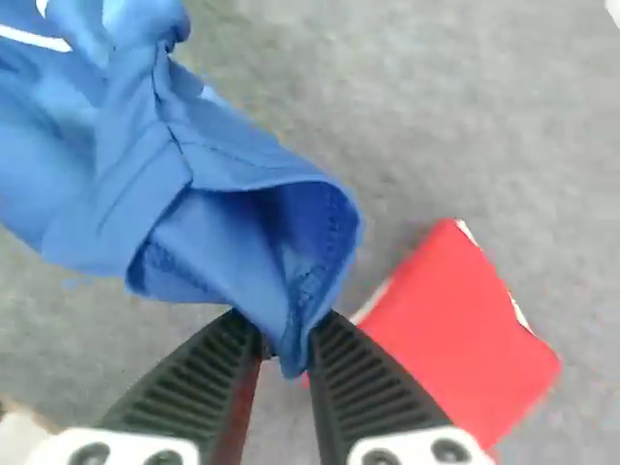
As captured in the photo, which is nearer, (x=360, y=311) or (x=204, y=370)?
(x=204, y=370)

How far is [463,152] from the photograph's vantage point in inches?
13.34

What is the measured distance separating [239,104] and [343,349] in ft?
0.69

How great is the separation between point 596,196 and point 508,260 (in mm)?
109

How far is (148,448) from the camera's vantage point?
0.235 feet

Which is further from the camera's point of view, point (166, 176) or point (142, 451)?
point (166, 176)

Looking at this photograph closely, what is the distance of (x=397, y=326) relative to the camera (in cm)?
28.4

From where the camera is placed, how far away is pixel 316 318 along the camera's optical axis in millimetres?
119

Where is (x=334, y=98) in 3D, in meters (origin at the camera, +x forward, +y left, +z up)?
(0.299, -0.010, 0.092)

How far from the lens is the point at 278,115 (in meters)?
0.29

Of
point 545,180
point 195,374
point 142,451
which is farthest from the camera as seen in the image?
point 545,180

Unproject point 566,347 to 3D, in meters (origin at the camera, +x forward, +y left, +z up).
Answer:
(0.399, -0.225, -0.104)

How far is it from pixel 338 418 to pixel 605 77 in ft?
1.38

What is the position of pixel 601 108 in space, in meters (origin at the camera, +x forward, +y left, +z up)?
(0.383, -0.247, 0.109)

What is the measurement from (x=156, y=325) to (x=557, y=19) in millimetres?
387

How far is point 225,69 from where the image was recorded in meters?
0.27

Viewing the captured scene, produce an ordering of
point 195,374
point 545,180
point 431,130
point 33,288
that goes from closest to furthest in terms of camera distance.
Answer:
point 195,374 < point 33,288 < point 431,130 < point 545,180

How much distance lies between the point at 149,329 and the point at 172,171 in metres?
0.19

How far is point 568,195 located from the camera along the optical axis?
38.0cm

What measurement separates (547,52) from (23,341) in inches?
16.80

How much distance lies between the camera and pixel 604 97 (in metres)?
0.38

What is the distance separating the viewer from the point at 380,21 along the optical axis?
30.5 centimetres

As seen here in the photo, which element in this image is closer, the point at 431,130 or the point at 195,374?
the point at 195,374
